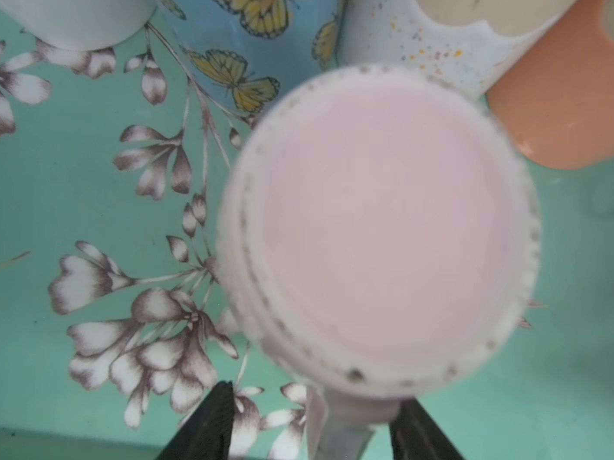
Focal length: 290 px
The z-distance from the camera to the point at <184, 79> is 6.2 inches.
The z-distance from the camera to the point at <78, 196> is 5.8 inches.
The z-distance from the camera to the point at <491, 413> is 5.7 inches.
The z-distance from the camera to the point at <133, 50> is 6.3 inches.
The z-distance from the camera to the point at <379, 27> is 4.6 inches.
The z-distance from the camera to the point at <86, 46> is 6.1 inches.
